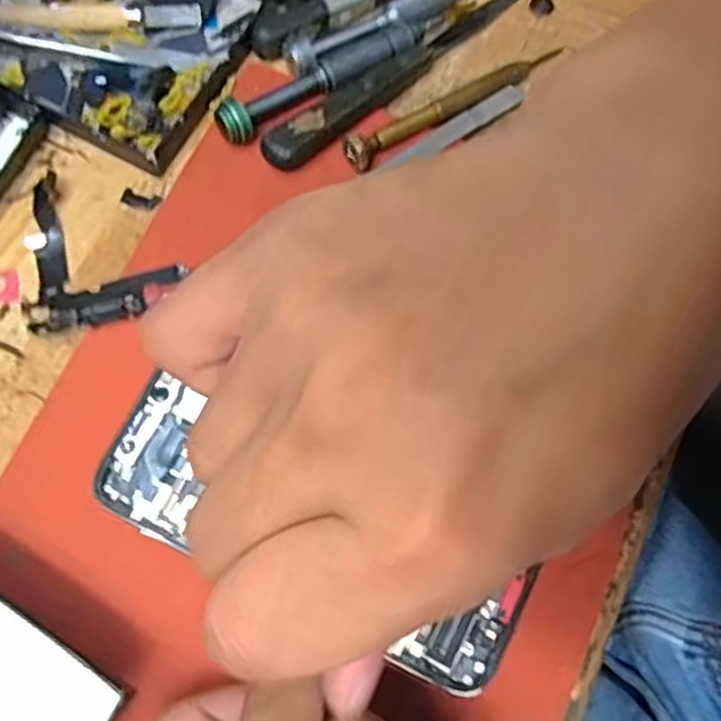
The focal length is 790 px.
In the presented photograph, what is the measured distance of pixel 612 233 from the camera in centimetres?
14.2

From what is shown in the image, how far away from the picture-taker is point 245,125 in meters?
0.308

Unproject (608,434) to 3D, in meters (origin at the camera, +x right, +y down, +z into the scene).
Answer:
(0.042, 0.013, 0.135)

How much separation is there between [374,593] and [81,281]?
21.5 cm

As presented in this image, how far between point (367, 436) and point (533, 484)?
2.8 centimetres

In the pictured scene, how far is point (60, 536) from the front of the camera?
265 mm

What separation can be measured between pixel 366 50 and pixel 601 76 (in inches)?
7.29

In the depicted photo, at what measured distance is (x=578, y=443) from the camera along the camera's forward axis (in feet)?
0.434

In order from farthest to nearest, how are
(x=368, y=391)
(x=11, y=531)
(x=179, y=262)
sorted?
(x=179, y=262), (x=11, y=531), (x=368, y=391)

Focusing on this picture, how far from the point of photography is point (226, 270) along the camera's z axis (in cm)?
16.1

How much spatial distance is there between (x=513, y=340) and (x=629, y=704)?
0.341m

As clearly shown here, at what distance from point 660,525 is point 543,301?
35.0 cm

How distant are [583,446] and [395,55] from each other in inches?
9.59

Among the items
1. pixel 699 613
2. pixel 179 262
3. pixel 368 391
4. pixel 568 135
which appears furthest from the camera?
pixel 699 613

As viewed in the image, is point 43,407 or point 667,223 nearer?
point 667,223

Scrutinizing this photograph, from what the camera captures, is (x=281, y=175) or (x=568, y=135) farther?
(x=281, y=175)

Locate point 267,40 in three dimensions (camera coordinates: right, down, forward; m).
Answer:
(-0.039, -0.133, 0.328)

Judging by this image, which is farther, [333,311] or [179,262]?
[179,262]

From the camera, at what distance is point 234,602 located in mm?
144

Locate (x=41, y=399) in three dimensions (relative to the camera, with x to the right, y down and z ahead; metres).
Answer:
(-0.116, 0.014, 0.285)

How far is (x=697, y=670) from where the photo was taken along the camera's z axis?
40.3 centimetres

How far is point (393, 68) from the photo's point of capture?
0.328m

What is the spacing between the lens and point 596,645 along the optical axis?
26.3 centimetres
